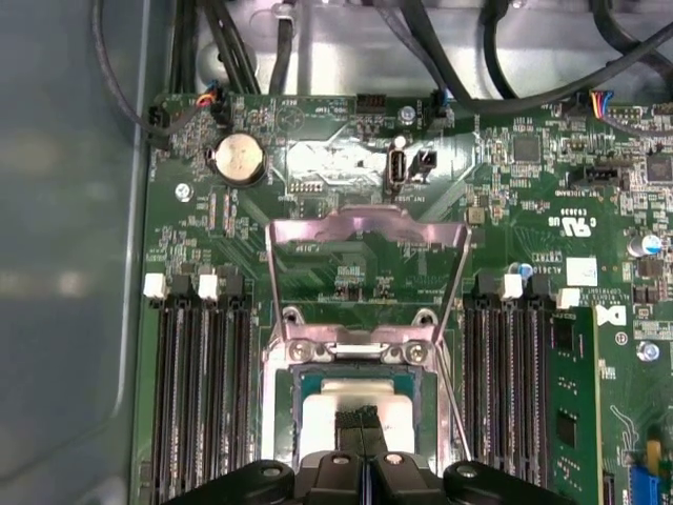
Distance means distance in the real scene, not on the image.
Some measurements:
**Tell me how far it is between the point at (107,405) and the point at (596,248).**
Somewhere around 8 inches.

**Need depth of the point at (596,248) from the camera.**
The camera is 7 inches from the point at (596,248).

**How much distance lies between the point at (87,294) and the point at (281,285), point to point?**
Estimated: 3 inches.

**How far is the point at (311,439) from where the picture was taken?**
Estimated at 6 inches.

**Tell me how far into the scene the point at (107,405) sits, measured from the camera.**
It's 6 inches away.

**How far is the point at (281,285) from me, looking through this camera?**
7 inches from the camera.

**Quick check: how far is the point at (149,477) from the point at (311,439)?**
The distance is about 3 inches.

